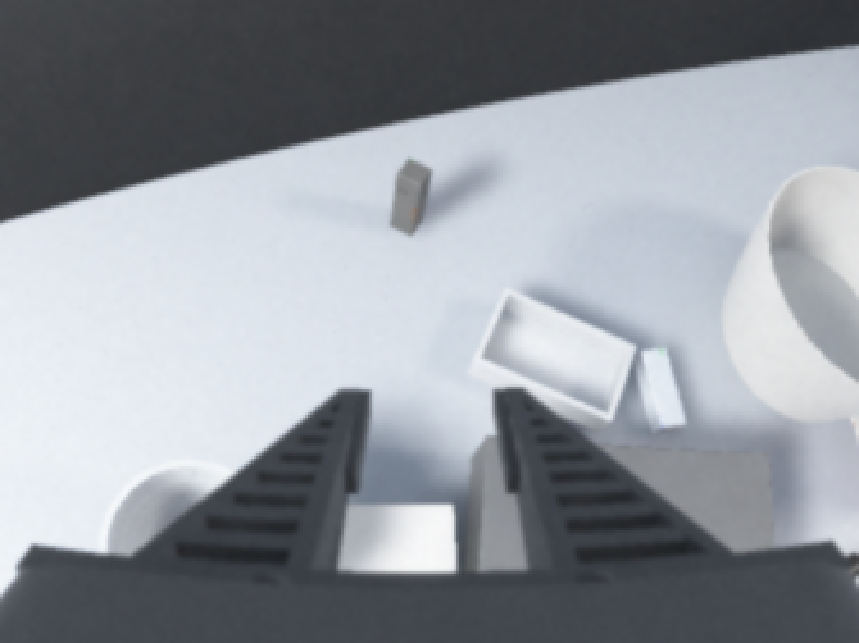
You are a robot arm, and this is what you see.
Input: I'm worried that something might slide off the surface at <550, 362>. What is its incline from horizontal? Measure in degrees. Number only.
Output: 0
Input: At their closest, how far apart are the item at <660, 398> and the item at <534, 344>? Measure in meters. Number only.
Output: 0.007
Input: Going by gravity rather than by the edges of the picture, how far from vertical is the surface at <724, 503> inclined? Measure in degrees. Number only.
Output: 90
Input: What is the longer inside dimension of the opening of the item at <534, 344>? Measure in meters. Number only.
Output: 0.086
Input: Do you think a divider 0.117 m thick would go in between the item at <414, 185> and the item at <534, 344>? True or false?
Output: False
